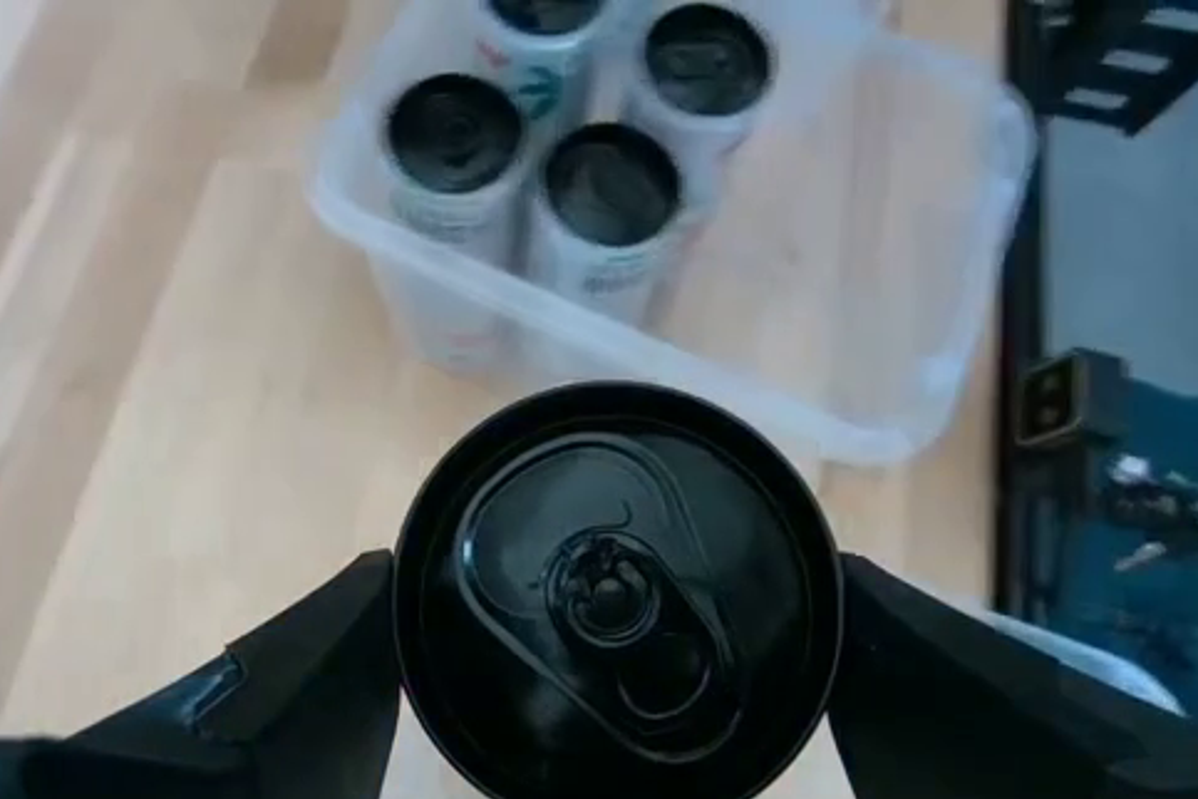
1. In the camera image, is the black-topped can at 616,562 up or down from the far-edge can at 606,199? Return JSON.
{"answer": "down"}
2. With the gripper camera view in mind, would the far-edge can at 606,199 be narrower than 3.6 inches? Return JSON.
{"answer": true}
3. If a person carried the far-edge can at 606,199 to the black-topped can at 616,562, would they be moving it farther from the camera or closer to the camera? Return JSON.
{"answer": "closer"}
